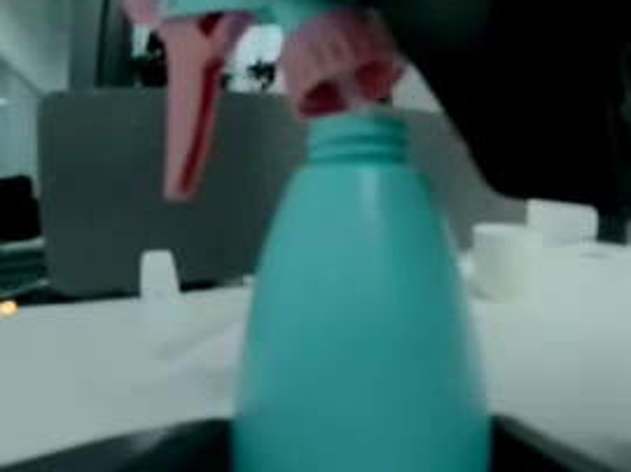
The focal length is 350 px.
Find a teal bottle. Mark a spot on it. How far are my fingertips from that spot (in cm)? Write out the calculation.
Where the fingertips would meet: at (383, 410), depth: about 11.0 cm
Teal bottle: at (363, 419), depth: about 6.1 cm
Ahead = object depth - fingertip depth = 6.1 - 11.0 = -4.9 cm
Right of the fingertips: about -0.7 cm
Down from the fingertips: about -2.2 cm
Distance = sqrt(ahead^2 + right^2 + down^2) = sqrt((-4.9)^2 + (-0.7)^2 + (-2.2)^2) = 5.4 cm
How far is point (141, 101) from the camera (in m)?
0.350
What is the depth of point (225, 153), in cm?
40.3
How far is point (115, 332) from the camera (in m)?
0.289
